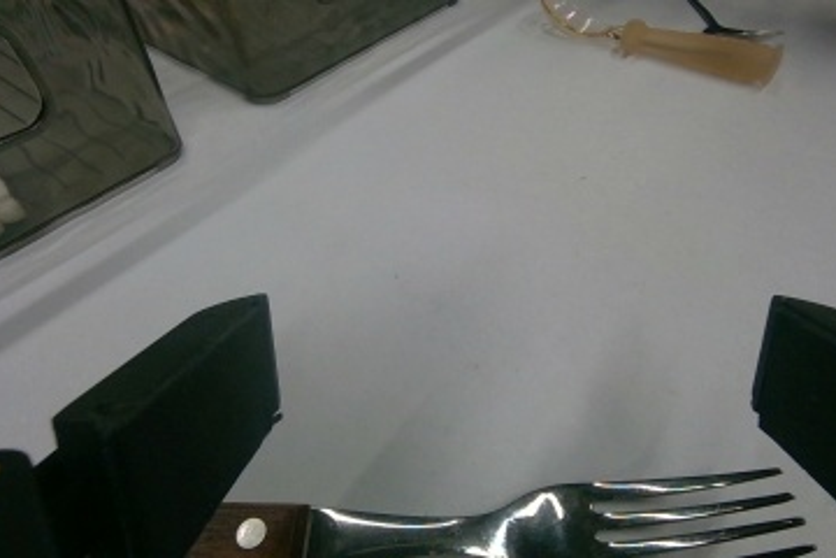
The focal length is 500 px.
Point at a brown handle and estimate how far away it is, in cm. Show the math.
Pixel: (741, 61)
Opposite edges: (621, 35), (775, 68)
Apparent span = √((775 − 621)² + (68 − 35)²) = 157 px
Actual span ≈ 7.8 cm
Distance from the camera = focal length × actual span / apparent span = 500 × 7.8 / 157 = 24.8 cm
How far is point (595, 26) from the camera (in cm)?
28.3
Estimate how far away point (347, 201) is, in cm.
17.8
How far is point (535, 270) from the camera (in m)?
0.165
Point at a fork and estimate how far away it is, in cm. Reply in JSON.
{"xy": [563, 521], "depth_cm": 11.5}
